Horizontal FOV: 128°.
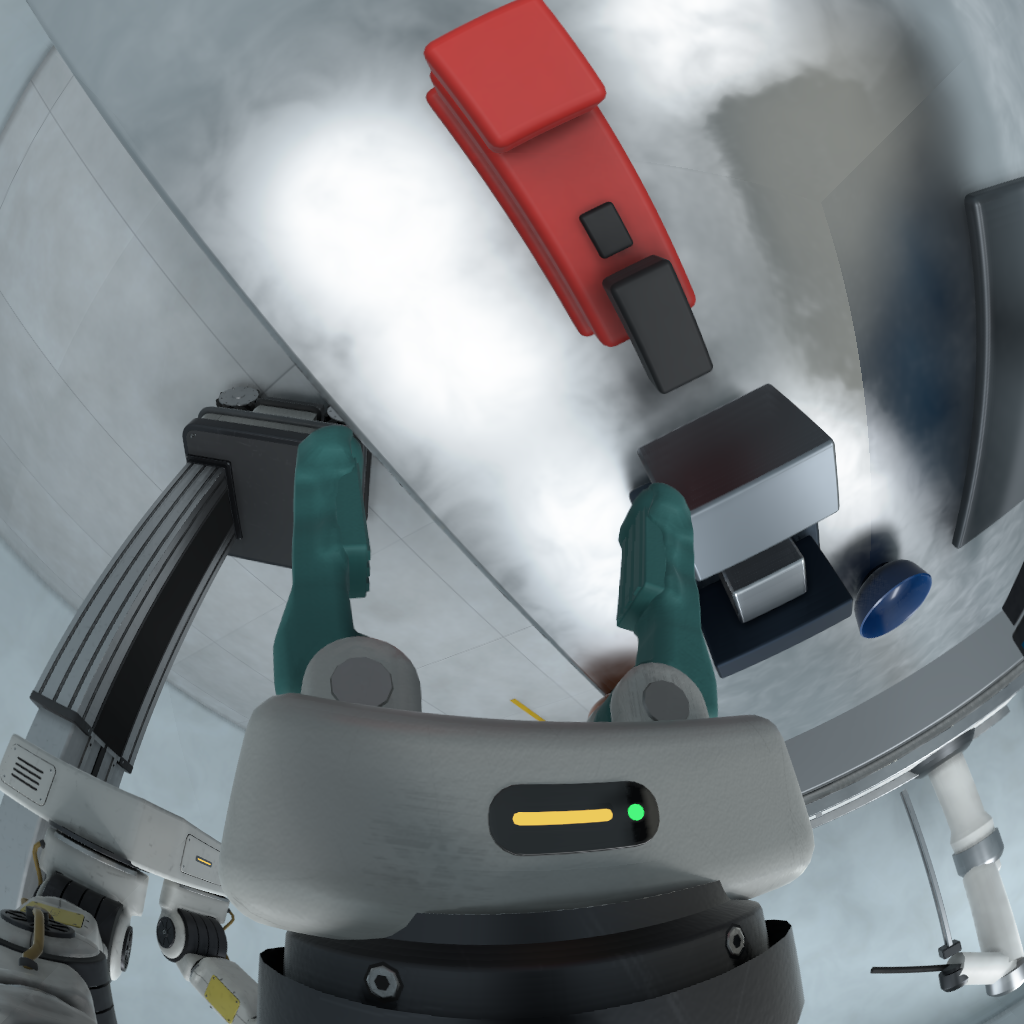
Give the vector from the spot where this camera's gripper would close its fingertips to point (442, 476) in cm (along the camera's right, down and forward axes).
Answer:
(-4.6, -1.8, 19.6)

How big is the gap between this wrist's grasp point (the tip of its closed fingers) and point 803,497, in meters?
0.161

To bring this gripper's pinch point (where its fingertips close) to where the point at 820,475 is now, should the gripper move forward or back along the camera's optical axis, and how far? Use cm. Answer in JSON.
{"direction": "forward", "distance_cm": 6.1}

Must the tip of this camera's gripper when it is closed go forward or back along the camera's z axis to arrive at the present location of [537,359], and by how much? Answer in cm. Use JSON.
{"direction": "forward", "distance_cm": 14.5}

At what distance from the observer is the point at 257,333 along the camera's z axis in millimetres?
955

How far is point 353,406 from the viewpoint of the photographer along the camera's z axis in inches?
11.08

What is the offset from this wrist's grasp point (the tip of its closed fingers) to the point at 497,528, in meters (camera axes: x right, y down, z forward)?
(-0.008, 0.020, 0.227)

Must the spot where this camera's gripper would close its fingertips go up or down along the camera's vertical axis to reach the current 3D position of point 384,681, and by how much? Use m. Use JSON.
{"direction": "down", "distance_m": 0.032}

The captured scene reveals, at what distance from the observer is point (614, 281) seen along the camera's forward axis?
160 mm

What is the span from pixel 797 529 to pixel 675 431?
86mm

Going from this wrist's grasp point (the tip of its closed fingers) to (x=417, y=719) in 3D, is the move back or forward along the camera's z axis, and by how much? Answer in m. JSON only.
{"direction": "back", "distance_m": 0.077}

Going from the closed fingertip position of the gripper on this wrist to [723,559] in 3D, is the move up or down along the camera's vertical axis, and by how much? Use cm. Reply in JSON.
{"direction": "down", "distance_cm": 3.1}

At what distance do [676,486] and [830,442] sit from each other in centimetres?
8.0

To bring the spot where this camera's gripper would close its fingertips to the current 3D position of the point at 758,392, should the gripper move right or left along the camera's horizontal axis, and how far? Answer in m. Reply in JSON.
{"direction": "right", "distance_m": 0.140}

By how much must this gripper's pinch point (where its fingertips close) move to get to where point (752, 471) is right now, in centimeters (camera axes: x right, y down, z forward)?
(11.4, -1.1, 6.7)

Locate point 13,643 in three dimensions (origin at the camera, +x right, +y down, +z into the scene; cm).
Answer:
(-245.8, 64.8, 120.9)

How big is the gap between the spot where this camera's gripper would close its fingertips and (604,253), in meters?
0.117

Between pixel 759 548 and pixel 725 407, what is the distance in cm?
8.0

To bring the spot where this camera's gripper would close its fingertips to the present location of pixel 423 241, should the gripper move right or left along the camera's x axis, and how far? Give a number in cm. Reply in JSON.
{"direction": "left", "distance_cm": 4.6}

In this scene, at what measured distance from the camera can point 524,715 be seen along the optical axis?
2138mm
